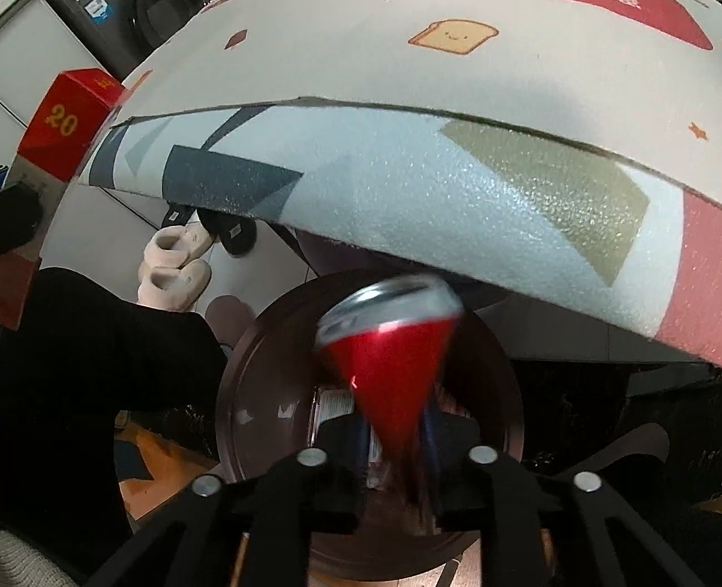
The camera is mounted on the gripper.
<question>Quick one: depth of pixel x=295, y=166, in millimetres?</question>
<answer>I'd estimate 144 millimetres.</answer>
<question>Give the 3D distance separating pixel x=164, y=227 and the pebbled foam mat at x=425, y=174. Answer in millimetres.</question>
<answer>Roughly 997 millimetres in a straight line.</answer>
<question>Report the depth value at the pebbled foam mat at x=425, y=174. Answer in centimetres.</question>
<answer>Approximately 12 centimetres.</answer>
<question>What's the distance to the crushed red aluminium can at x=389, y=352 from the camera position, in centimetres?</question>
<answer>Roughly 10 centimetres from the viewpoint.</answer>
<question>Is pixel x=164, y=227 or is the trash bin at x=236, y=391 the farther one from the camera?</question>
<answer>I think pixel x=164, y=227.</answer>
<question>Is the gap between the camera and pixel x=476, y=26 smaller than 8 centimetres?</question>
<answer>no</answer>
